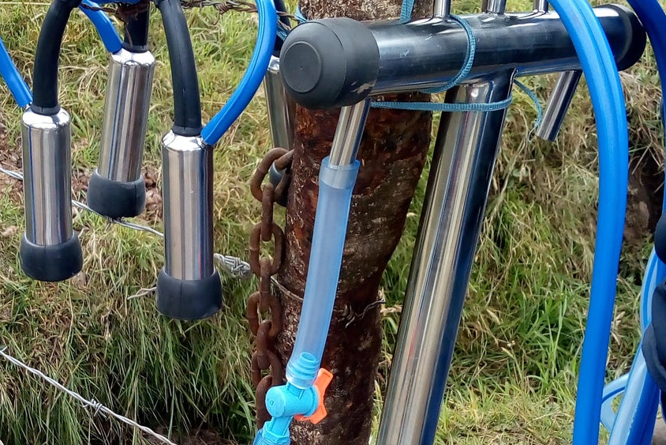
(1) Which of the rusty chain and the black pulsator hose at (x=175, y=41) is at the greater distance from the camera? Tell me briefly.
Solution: The rusty chain is the farther one.
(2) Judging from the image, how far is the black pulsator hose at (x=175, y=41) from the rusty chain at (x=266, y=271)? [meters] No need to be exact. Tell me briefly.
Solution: Roughly 0.27 m in a straight line.
